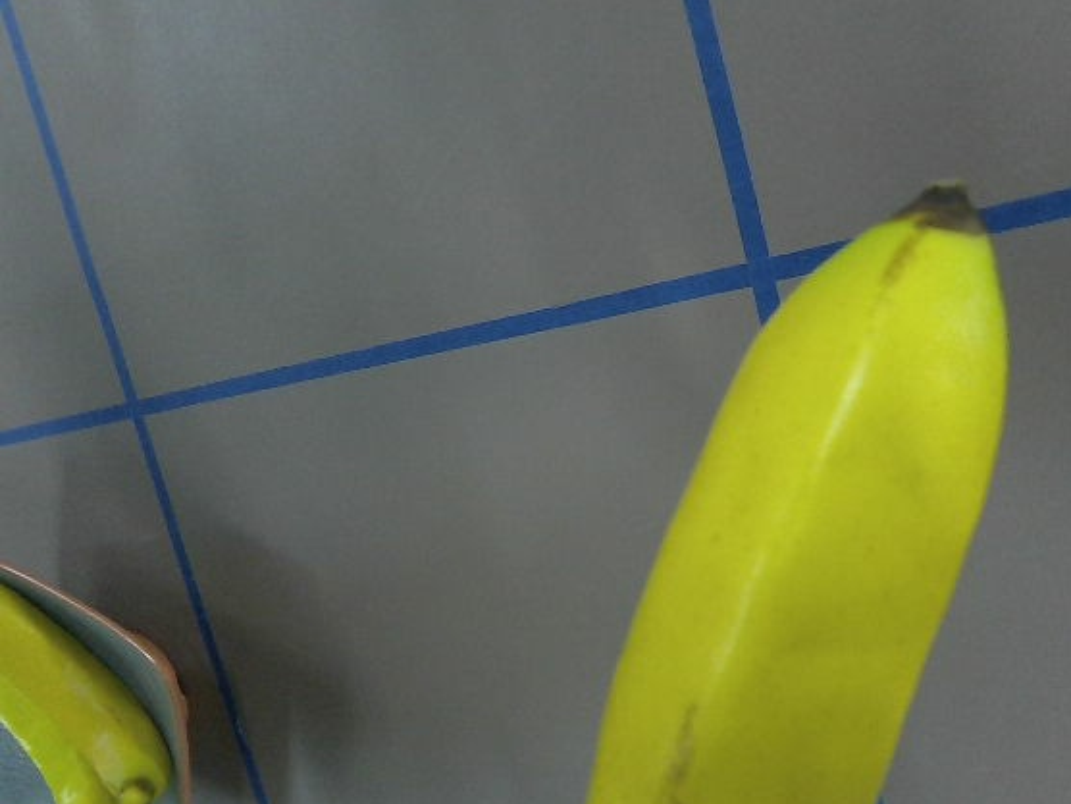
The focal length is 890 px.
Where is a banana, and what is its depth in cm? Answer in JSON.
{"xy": [798, 592], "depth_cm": 11.4}
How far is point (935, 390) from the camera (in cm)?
11.8
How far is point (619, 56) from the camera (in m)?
0.37
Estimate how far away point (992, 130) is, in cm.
32.0
